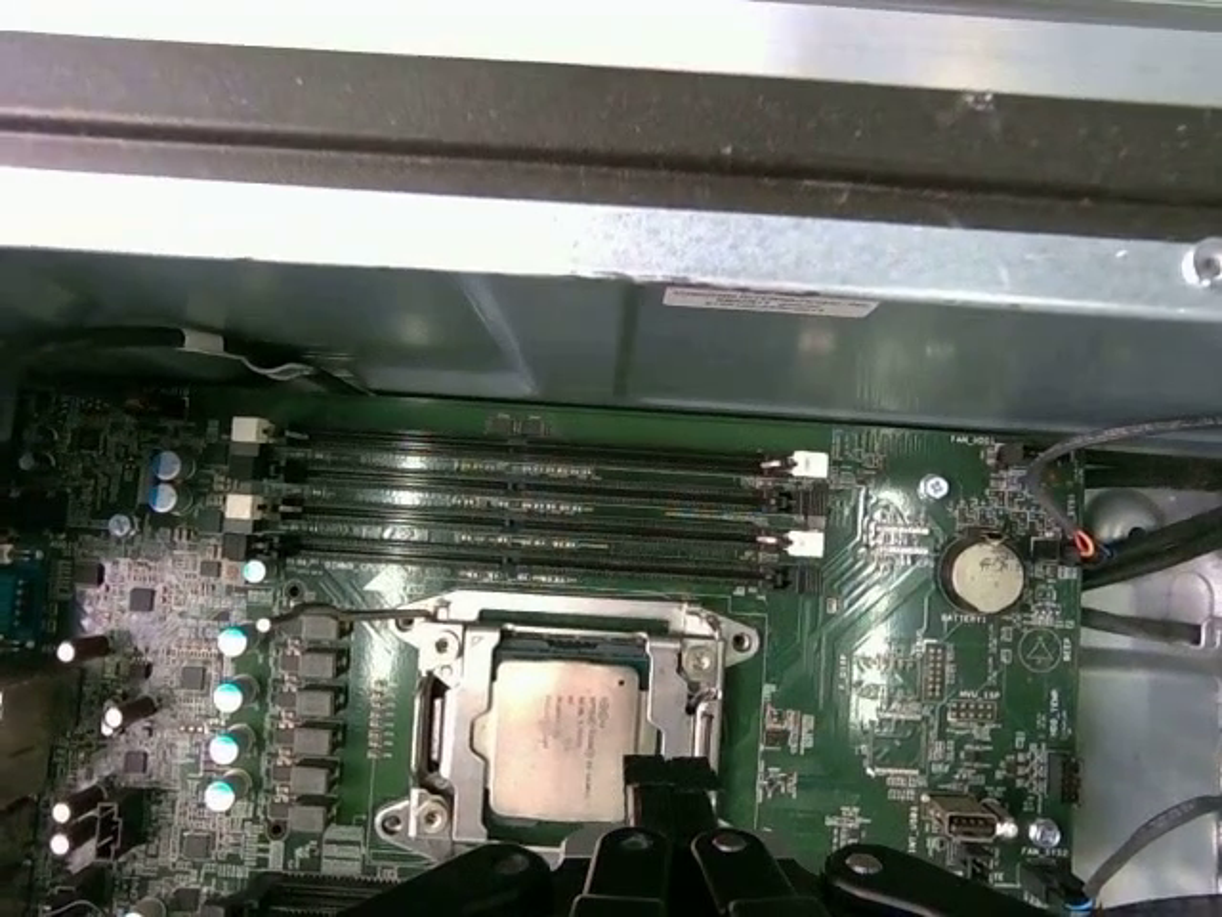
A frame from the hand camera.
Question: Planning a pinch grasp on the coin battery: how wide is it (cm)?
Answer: 2.3

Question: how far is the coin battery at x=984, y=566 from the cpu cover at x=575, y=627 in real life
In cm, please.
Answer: 11.3

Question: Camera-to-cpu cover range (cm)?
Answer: 20.8

